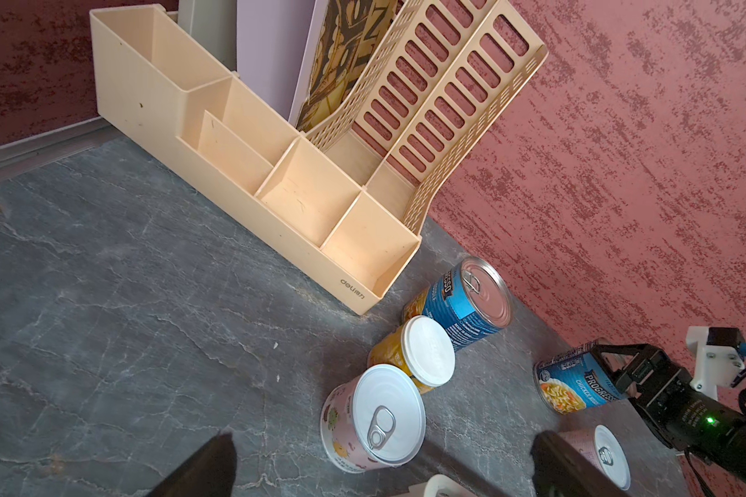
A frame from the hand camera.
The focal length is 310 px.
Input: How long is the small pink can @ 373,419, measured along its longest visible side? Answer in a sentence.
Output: The estimate for the length of the small pink can @ 373,419 is 9.4 cm.
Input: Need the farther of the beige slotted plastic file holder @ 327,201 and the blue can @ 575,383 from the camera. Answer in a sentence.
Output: For the beige slotted plastic file holder @ 327,201 versus the blue can @ 575,383, the deeper object is the blue can.
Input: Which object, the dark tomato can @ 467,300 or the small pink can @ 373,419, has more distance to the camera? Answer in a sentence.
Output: Depth comparison of the dark tomato can @ 467,300 and the small pink can @ 373,419: the farther is the dark tomato can.
